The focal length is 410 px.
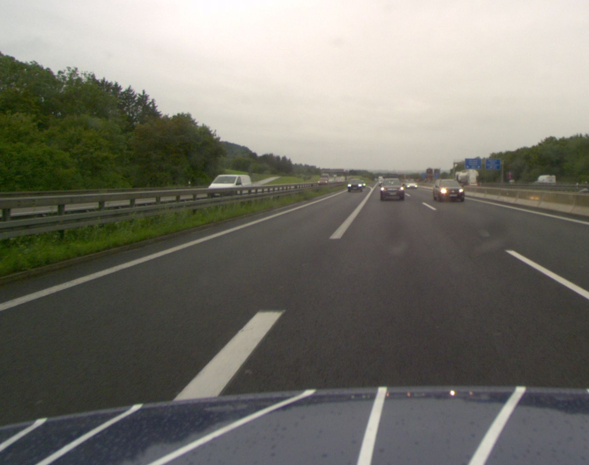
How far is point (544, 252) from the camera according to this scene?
26.2 feet

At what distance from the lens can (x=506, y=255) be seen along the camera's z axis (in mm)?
7881

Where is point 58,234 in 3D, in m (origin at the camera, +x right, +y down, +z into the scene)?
(-4.76, -0.04, 10.04)

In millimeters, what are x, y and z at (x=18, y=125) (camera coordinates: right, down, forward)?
(-19636, -8182, 34760)

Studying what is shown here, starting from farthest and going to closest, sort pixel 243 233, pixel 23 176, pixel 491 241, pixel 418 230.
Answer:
pixel 23 176 → pixel 243 233 → pixel 418 230 → pixel 491 241

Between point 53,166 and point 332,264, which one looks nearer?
point 332,264

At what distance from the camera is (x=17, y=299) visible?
24.5 ft

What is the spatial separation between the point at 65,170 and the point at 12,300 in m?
29.3

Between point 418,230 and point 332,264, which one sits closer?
point 332,264

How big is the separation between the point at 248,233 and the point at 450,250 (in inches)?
282

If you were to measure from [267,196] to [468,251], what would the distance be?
1736 centimetres

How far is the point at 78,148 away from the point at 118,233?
3040 cm

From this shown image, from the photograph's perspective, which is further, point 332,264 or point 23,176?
point 23,176

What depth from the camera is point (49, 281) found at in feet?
29.3

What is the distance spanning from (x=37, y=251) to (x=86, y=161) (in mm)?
32844

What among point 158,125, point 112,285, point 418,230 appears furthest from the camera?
point 158,125

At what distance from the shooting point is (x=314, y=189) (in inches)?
1657

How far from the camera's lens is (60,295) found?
7515 mm

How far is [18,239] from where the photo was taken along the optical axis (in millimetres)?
8950

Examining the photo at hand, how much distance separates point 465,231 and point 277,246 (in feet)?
18.4

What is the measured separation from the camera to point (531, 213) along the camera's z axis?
1583cm

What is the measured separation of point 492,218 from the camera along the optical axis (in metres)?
14.7

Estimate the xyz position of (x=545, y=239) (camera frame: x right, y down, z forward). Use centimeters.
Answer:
(644, 24, 942)
